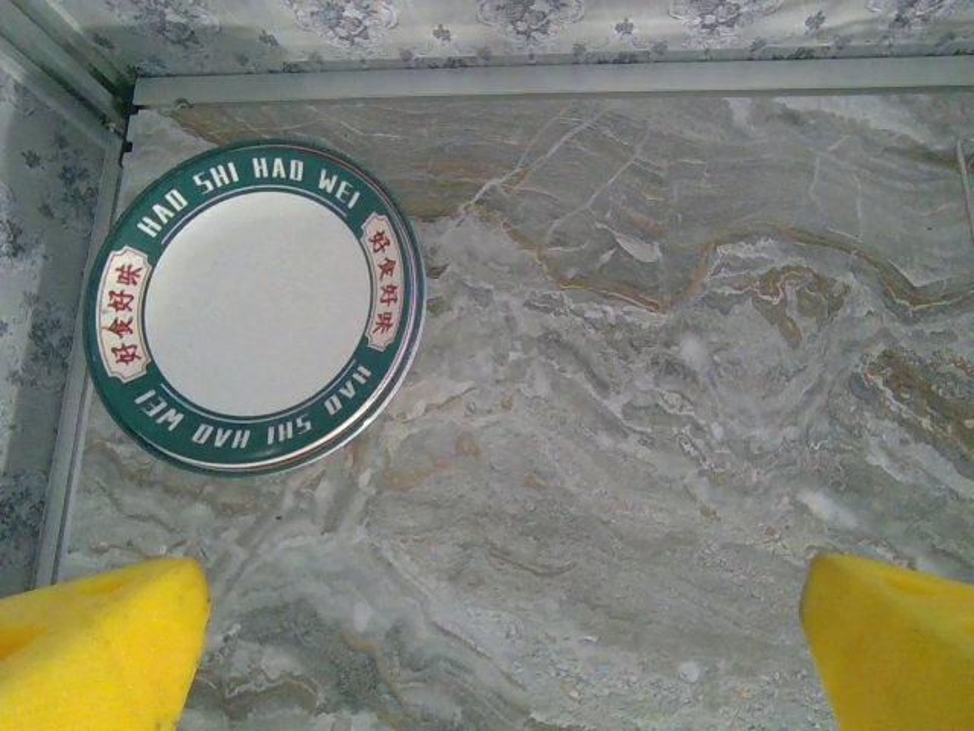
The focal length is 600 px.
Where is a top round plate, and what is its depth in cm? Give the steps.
Position in the image: (254, 300)
Edge pixels: (84, 321), (423, 293)
Span in the image = √((423 − 84)² + (321 − 293)²) = 340 px
Actual span ≈ 19.0 cm
Distance = focal length × actual span ÷ span in the image = 600 × 19.0 ÷ 340 = 33.5 cm
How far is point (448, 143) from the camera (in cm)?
38.3
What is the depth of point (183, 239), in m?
0.35
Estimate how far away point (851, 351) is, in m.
0.34
